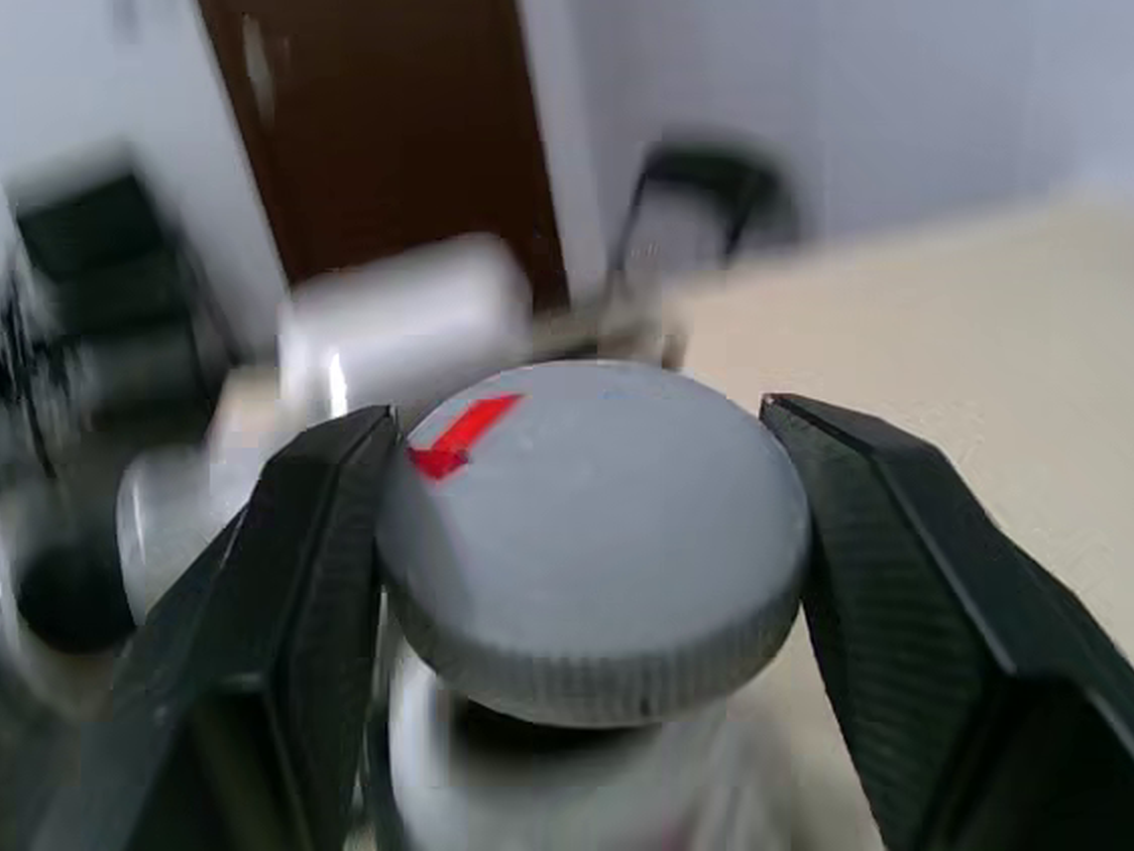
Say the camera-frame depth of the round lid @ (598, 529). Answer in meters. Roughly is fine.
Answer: 0.08 m
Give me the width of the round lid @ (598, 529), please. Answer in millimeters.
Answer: 44 mm
